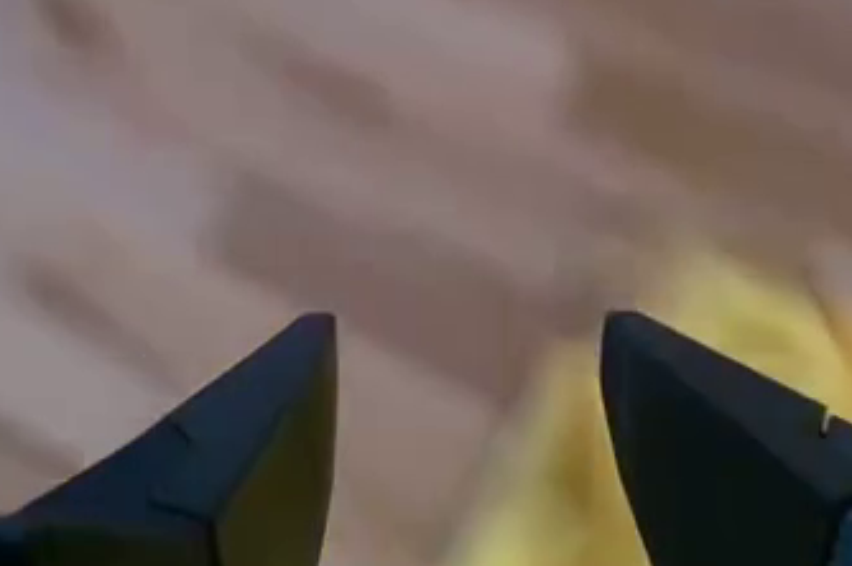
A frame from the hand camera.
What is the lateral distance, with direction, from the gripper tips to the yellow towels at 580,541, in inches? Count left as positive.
-1.8
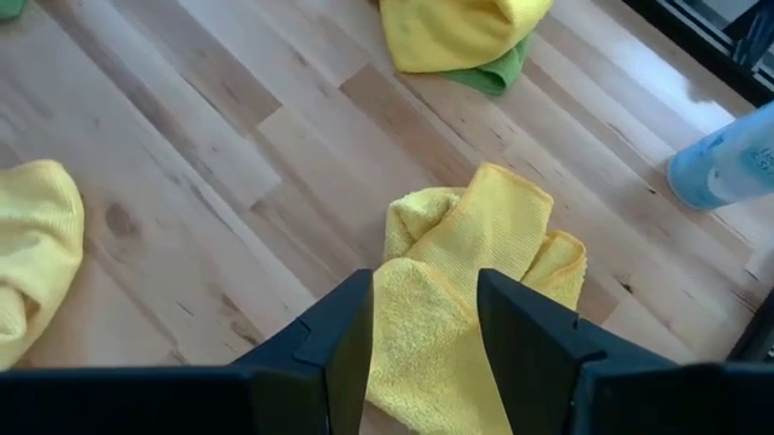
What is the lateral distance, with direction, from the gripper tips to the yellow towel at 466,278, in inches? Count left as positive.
-1.6
